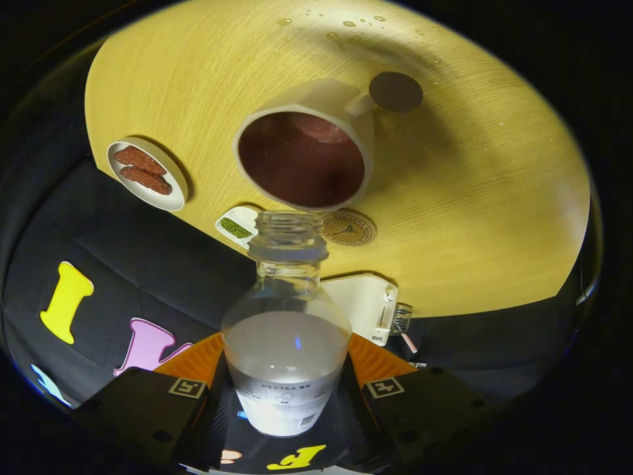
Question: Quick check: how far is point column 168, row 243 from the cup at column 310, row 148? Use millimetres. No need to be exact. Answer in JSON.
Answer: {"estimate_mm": 572}

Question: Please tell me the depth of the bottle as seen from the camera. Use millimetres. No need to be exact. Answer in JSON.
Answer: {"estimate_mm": 79}

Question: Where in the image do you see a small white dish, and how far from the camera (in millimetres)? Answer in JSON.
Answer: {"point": [237, 226], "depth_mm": 398}

